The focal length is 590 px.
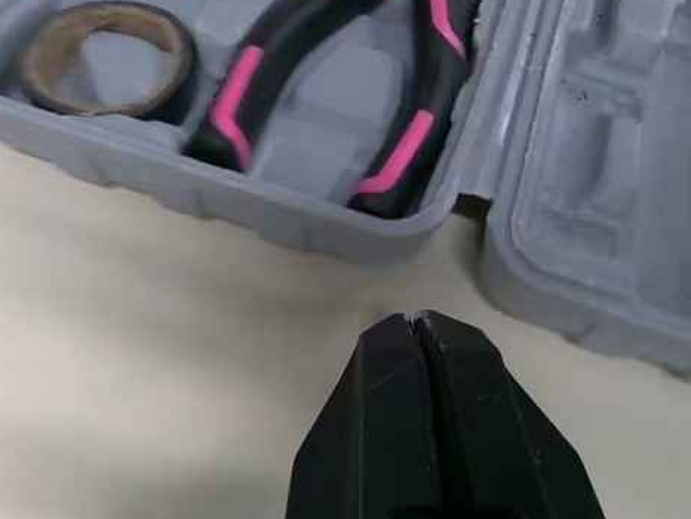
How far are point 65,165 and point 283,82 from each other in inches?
2.26

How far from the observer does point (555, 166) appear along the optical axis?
0.481ft

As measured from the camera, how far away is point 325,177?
14.4 centimetres

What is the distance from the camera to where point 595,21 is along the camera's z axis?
0.567ft

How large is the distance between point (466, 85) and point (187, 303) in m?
0.088

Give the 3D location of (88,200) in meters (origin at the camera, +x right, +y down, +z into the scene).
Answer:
(-0.062, -0.014, 0.142)

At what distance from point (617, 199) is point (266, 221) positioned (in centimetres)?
8.7

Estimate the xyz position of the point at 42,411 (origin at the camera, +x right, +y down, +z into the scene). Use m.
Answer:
(-0.061, 0.031, 0.117)

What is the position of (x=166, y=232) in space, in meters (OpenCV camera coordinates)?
(-0.042, -0.006, 0.140)

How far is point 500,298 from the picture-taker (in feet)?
0.426

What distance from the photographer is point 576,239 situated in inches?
5.43

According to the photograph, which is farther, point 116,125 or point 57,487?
point 116,125

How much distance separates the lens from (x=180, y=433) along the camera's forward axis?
4.55 inches

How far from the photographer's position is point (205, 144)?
0.133m

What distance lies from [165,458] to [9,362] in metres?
0.040

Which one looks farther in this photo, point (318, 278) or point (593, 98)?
point (593, 98)

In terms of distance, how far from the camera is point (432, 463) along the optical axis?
6.0cm

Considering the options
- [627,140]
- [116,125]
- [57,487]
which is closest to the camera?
[57,487]

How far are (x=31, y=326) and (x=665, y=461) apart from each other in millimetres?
138

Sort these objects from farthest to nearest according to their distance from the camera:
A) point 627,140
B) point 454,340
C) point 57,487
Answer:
point 627,140
point 57,487
point 454,340

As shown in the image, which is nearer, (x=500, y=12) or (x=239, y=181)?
(x=239, y=181)

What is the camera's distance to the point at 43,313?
127 millimetres

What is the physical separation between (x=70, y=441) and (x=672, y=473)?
0.406 feet
